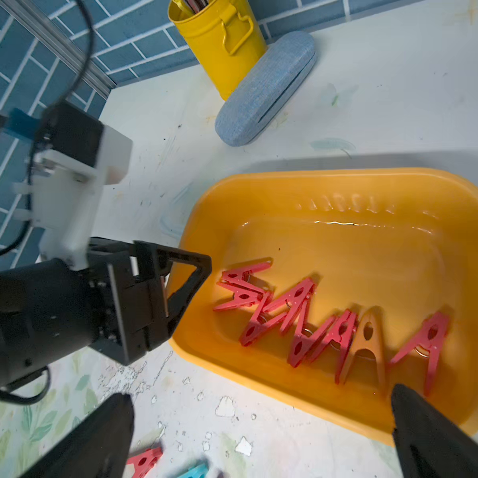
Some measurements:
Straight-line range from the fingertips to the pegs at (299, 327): 16 centimeters.
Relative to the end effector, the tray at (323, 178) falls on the right.
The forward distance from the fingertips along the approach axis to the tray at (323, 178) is 17 centimeters.
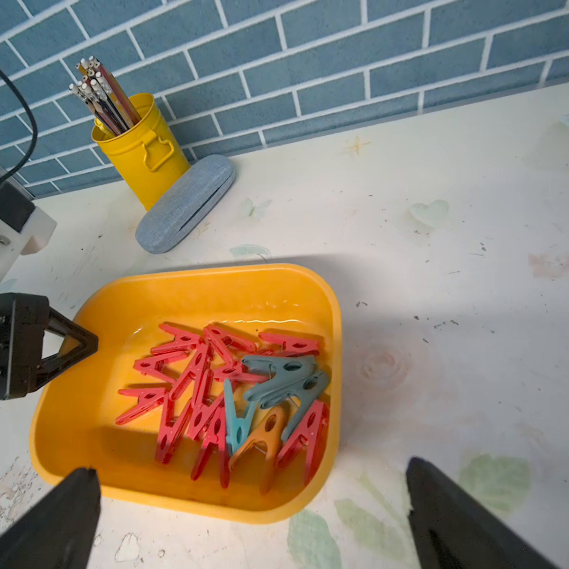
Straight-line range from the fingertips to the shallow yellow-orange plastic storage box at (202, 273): 21 centimeters.
